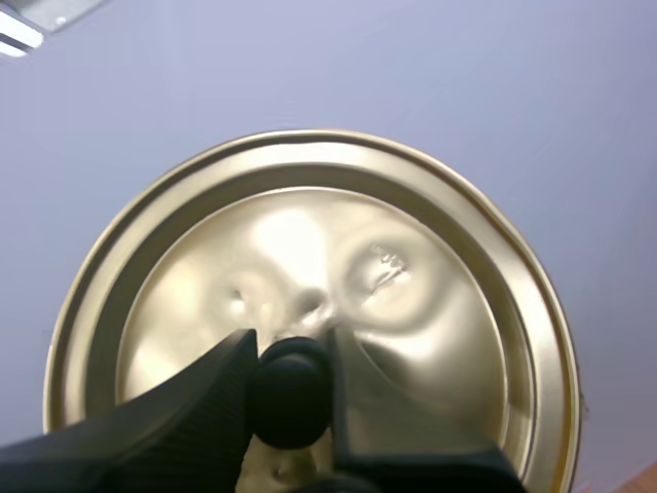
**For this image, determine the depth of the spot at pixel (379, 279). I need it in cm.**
13.8

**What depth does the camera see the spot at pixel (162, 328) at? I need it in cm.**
14.2

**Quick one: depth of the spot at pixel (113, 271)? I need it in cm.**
13.6

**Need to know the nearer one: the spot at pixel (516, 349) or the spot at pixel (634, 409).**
spot at pixel (516, 349)

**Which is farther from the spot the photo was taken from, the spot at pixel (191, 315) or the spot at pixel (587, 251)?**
spot at pixel (587, 251)

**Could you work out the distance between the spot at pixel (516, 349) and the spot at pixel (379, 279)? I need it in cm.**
5.0

